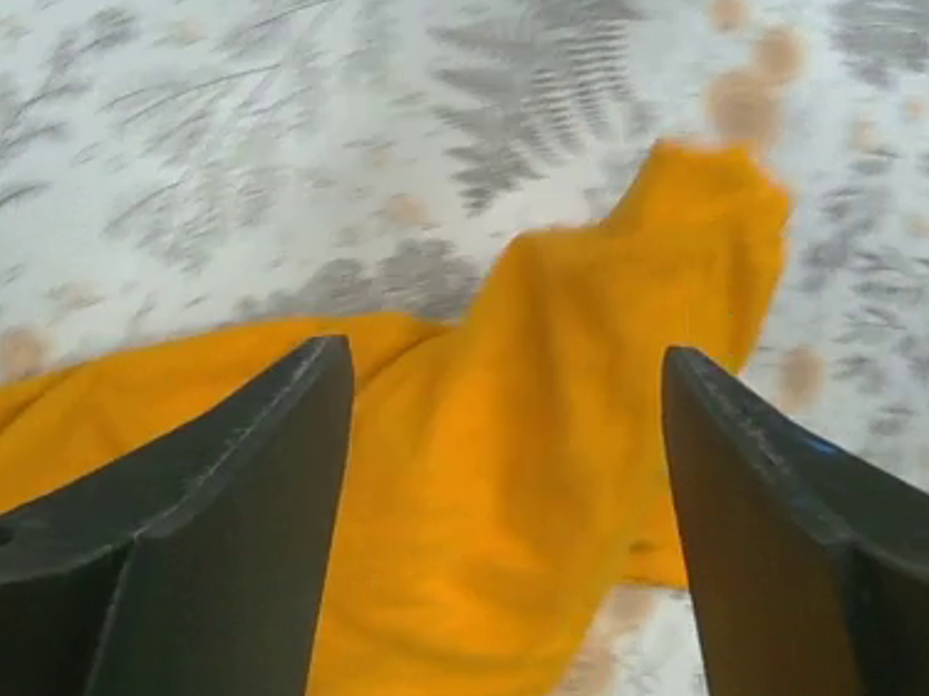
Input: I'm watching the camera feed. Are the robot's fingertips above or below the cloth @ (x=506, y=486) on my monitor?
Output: above
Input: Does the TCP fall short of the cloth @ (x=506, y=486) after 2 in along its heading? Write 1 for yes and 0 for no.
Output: 1
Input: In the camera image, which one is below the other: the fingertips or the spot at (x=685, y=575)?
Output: the spot at (x=685, y=575)
